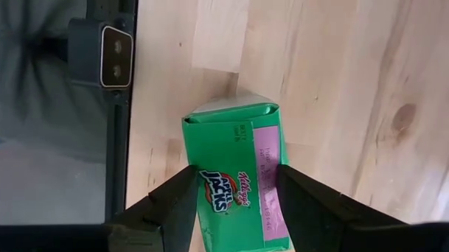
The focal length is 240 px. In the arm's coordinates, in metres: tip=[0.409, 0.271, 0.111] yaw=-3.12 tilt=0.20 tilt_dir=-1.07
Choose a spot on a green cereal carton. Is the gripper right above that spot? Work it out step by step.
Green cereal carton: at (233, 135)
Where the gripper would land: (240, 174)
Offset right in the image: about -0.004 m
Offset up in the image: about 0.019 m
Image right, in the arm's axes = (cos(yaw), sin(yaw)) = (cos(-3.12), sin(-3.12)) = (-1.000, -0.022)
Image up, in the arm's axes = (-sin(yaw), cos(yaw)) = (0.022, -1.000)
Move = offset right * image right + offset up * image up = -0.004 * (-1.000, -0.022) + 0.019 * (0.022, -1.000) = (0.004, -0.019) m
Target = tip + move = (0.409, 0.271) + (0.004, -0.019) = (0.413, 0.252) m
Length of the move = sqrt(0.004^2 + (-0.019)^2) = 0.019 m
Lined up (within 0.02 m)? 0.019 < 0.02, so yes
